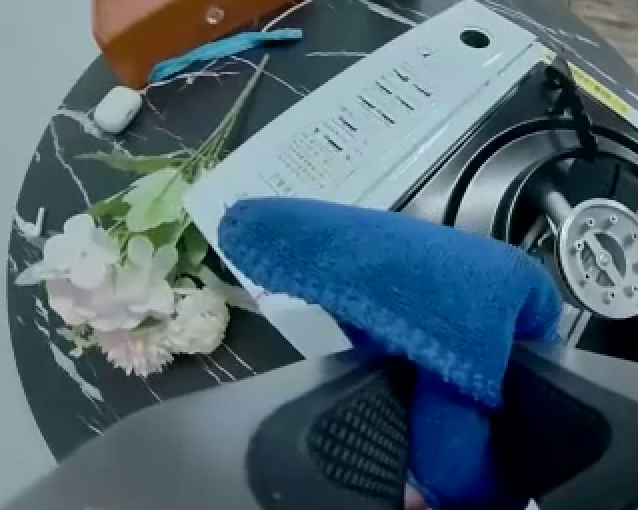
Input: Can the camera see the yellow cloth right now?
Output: No
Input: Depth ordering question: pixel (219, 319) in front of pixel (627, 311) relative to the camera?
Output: No
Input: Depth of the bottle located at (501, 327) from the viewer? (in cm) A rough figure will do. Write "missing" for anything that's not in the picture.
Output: missing
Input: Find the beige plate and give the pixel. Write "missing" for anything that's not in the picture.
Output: missing
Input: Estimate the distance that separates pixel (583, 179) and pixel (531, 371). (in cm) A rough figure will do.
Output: 13 cm
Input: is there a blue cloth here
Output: Yes
